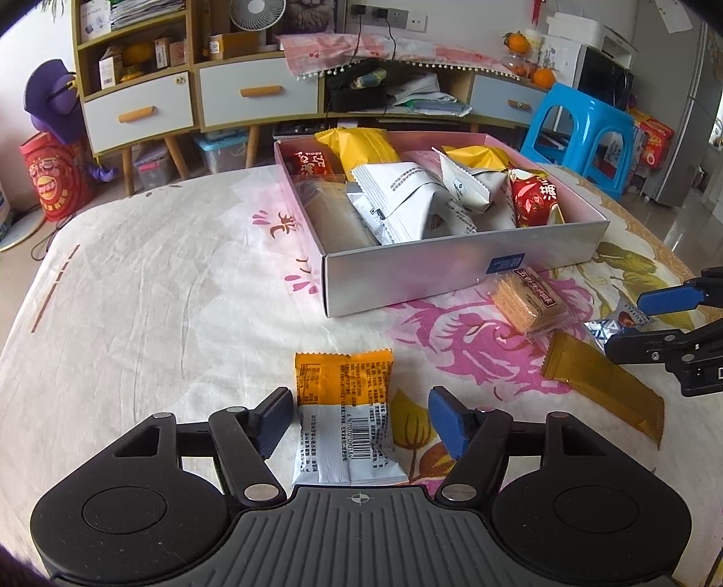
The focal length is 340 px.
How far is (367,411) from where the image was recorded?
0.464 ft

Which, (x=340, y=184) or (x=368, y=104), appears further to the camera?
(x=368, y=104)

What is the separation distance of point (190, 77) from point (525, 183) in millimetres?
985

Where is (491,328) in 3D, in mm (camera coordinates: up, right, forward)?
(-10, 82, 202)

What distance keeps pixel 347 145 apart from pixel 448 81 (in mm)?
1113

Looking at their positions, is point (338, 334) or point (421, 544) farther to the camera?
point (338, 334)

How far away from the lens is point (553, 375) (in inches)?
6.73

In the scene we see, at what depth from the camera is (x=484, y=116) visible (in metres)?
1.070

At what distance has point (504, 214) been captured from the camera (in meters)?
0.237

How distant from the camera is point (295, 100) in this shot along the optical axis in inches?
34.62

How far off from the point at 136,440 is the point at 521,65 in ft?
5.512

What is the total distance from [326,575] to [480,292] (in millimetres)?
205

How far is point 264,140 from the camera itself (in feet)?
3.337

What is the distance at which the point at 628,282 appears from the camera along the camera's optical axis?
9.94 inches

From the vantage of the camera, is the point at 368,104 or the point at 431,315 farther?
the point at 368,104

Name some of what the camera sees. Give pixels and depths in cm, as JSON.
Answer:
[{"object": "orange-and-white snack packet", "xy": [346, 420], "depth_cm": 13.9}, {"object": "floral bedspread", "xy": [158, 294], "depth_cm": 20.6}]

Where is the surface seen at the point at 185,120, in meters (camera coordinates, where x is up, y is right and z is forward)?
(0.584, -0.537, 0.802)

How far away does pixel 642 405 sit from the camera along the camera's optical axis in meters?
0.148
